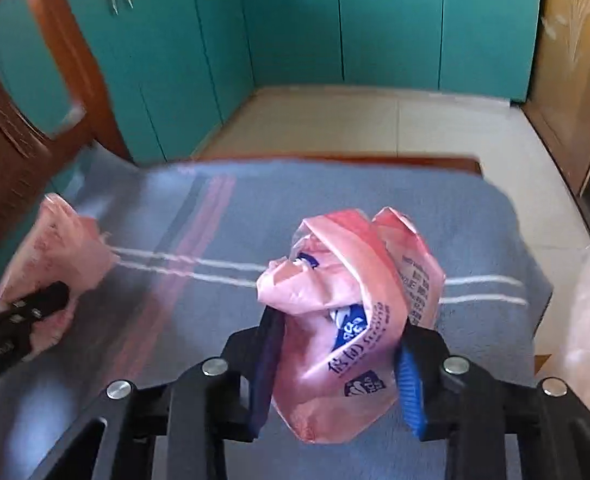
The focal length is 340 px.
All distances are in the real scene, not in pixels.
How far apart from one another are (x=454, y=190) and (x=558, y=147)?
1068mm

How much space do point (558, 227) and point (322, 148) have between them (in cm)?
80.1

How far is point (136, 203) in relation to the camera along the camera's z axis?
12.03 inches

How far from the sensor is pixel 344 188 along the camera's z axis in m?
0.258

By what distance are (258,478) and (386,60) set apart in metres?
1.440

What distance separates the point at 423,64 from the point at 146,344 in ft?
4.630

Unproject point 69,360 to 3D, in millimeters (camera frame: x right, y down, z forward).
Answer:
(-168, 90, 193)

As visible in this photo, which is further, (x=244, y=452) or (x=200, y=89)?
(x=200, y=89)

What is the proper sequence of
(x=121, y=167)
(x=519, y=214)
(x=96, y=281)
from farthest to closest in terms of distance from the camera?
(x=519, y=214) → (x=121, y=167) → (x=96, y=281)

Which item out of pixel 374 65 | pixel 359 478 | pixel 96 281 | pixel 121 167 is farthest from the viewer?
pixel 374 65

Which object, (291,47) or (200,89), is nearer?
(200,89)

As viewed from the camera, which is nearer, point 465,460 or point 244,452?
point 465,460

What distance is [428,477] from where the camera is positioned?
0.117 metres

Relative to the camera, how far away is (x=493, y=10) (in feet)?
2.965

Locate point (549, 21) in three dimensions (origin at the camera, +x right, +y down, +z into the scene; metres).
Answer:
(0.954, -0.839, 0.794)

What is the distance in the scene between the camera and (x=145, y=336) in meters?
0.203

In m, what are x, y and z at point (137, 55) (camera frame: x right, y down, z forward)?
(-0.441, -0.479, 0.731)

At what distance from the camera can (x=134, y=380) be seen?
7.10 inches

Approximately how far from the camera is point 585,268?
0.398ft

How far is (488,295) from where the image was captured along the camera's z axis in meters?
0.172

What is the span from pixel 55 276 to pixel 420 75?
1.439 meters

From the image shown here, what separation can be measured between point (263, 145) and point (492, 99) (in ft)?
3.334

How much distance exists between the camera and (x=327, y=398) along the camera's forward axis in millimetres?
100
